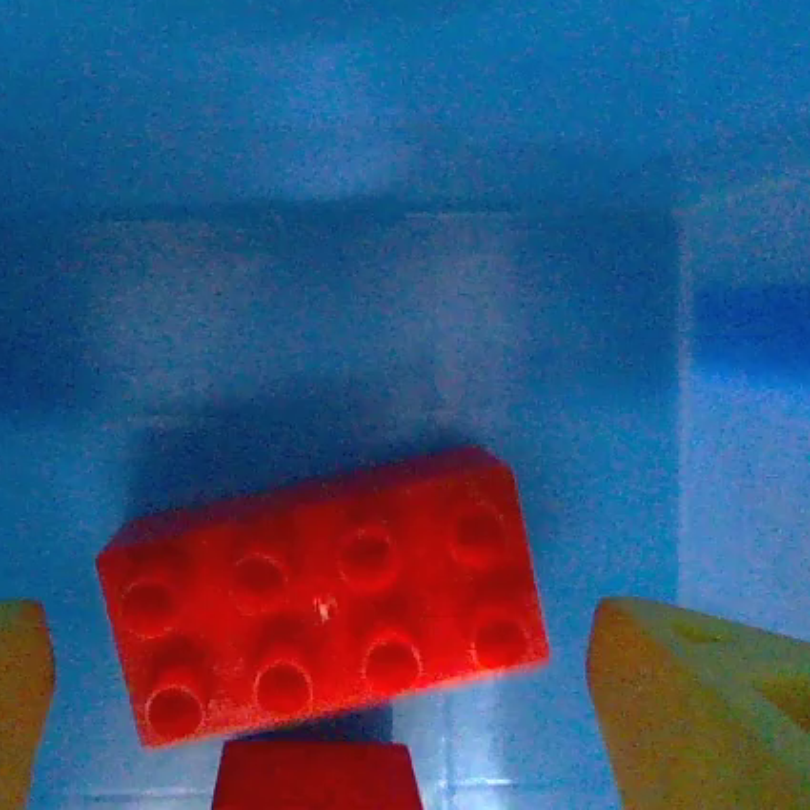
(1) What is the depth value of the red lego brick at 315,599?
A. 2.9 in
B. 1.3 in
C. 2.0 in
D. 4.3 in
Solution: D.
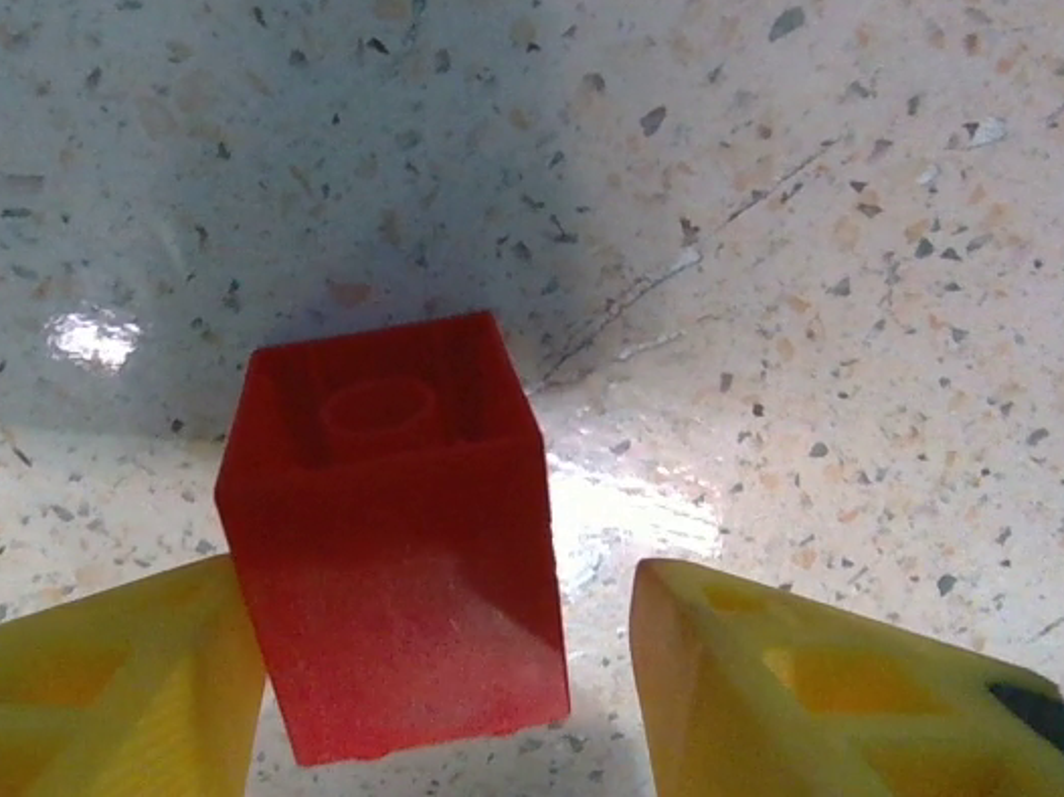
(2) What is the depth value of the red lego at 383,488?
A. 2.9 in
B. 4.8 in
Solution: A.
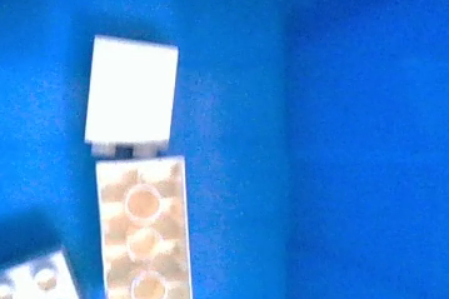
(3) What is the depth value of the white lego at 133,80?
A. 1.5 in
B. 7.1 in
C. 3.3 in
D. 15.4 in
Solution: B.
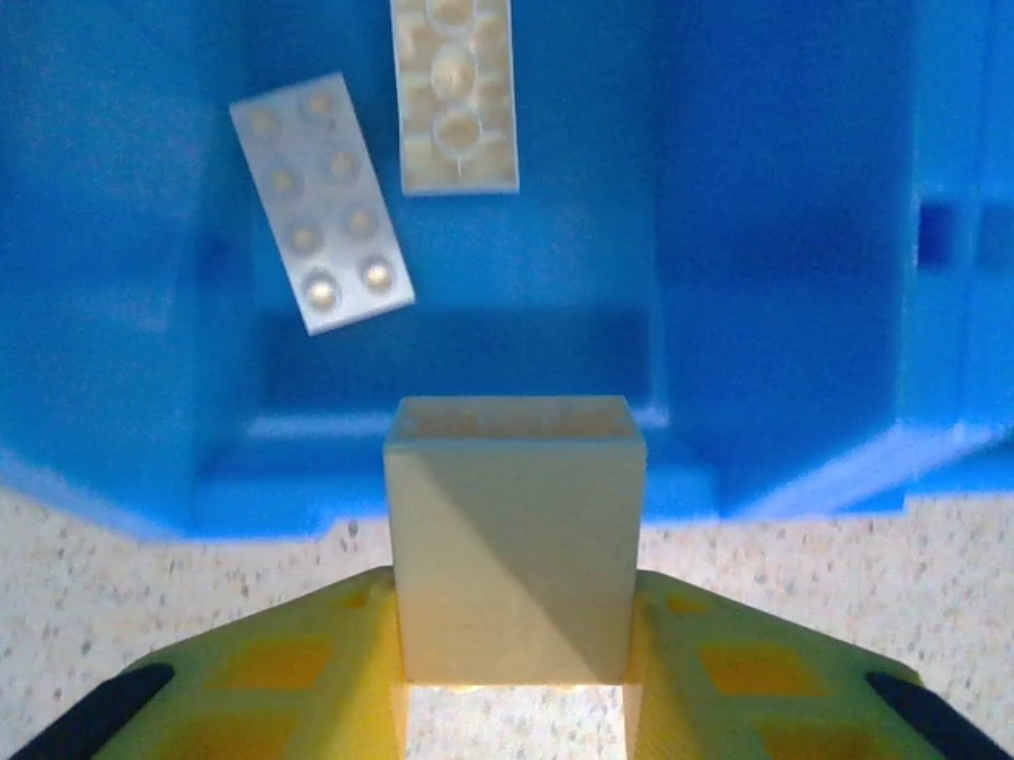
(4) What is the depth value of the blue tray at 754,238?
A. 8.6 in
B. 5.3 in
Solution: B.
